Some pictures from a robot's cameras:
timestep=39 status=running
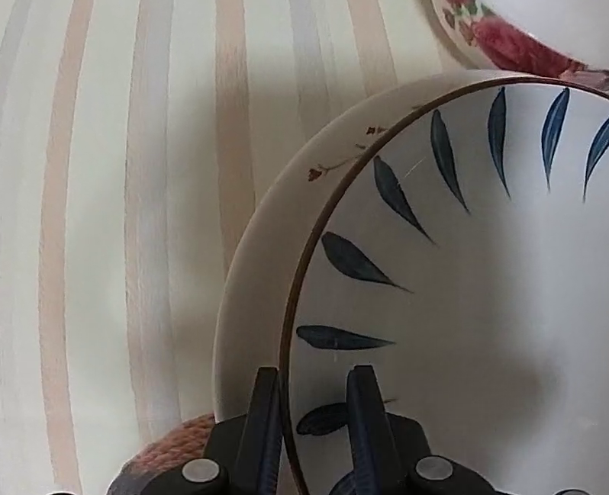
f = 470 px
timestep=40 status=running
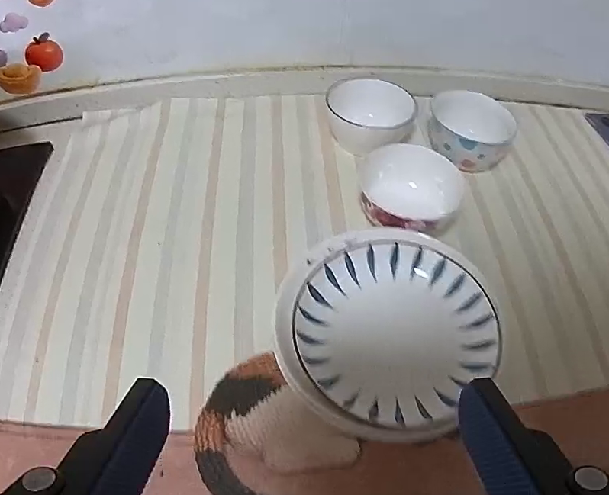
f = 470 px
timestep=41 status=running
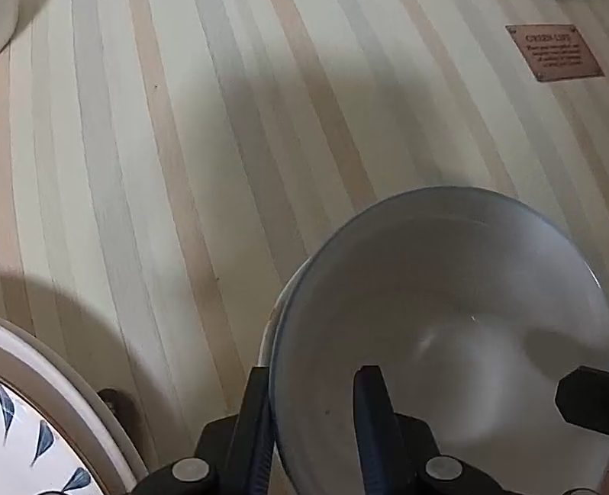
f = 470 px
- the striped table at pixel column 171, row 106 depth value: 8.9 inches.
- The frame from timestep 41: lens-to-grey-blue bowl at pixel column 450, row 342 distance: 6.2 inches.
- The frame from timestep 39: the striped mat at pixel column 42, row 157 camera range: 6.9 inches.
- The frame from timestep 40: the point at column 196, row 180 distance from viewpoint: 21.1 inches.
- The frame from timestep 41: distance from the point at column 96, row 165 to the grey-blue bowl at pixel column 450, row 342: 7.2 inches.
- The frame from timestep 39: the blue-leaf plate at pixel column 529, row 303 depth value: 6.0 inches.
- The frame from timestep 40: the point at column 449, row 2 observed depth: 21.4 inches.
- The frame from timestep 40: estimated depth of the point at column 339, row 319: 15.9 inches.
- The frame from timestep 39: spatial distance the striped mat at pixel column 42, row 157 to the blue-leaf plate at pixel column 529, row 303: 8.0 inches.
